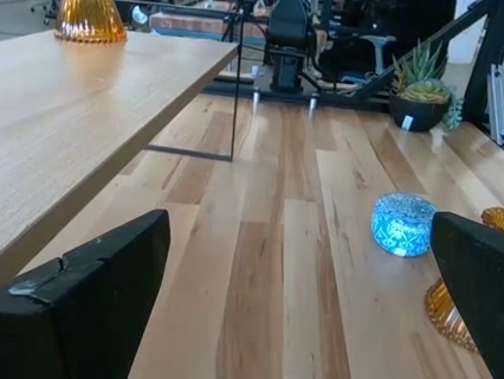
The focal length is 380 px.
Query: The amber flask-shaped holder at pixel (90, 24) — left of the gripper or not?
[A] Yes [B] No
Result: A
Query: Give the depth of the amber flask-shaped holder at pixel (90, 24) relative to the camera.
[A] 37.0 cm [B] 62.6 cm [C] 105.9 cm
Result: A
Query: In the wrist camera's image, what's the vertical gap between the amber flask-shaped holder at pixel (90, 24) and the gripper's pointing direction?
[A] down: 6.1 cm [B] up: 6.1 cm
Result: B
